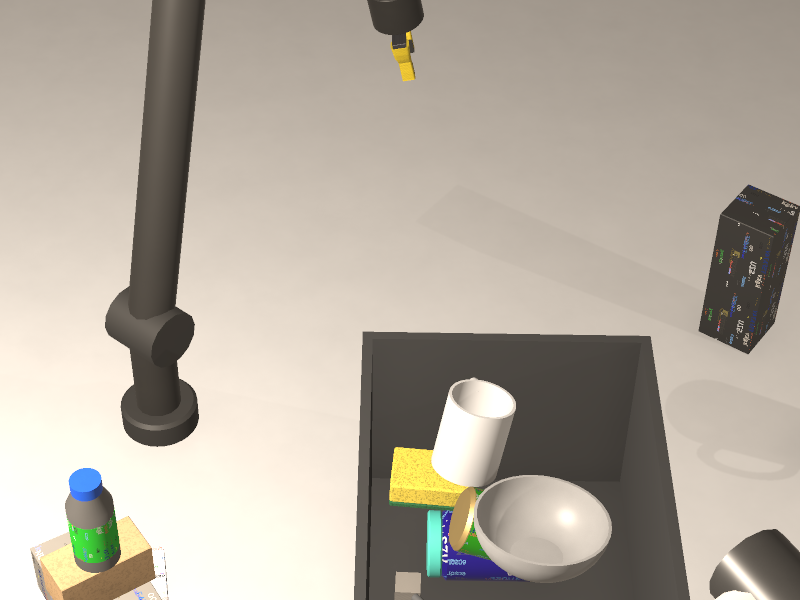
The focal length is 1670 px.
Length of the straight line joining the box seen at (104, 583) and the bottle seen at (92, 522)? 0.3 feet
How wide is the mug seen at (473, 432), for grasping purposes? 0.2 feet
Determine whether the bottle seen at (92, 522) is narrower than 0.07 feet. No
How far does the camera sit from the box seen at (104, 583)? 5.3 feet
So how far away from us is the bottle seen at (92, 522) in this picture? 5.1 feet
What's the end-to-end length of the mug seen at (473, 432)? 0.4 feet
